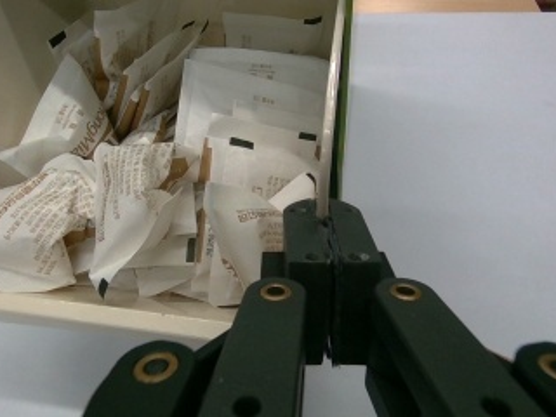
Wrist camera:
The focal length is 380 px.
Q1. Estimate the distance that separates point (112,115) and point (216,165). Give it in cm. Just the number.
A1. 8.6

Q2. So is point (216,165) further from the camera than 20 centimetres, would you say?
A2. No

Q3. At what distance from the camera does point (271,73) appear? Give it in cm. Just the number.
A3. 16.9

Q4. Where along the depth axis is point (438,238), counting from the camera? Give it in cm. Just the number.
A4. 19.4

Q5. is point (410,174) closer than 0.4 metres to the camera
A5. Yes

